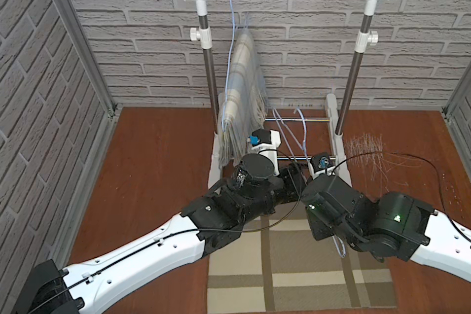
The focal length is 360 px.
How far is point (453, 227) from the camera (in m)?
0.462
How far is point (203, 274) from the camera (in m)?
0.870
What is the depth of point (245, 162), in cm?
56.2
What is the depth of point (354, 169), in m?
1.070
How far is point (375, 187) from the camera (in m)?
1.040
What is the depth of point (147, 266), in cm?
46.9
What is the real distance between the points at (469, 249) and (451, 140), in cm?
82.8
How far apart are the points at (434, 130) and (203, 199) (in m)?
0.906
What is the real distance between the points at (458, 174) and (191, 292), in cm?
82.4
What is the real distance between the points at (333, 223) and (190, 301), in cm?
48.6
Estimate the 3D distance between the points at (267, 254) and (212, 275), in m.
0.145
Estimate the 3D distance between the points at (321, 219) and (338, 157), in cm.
54.0
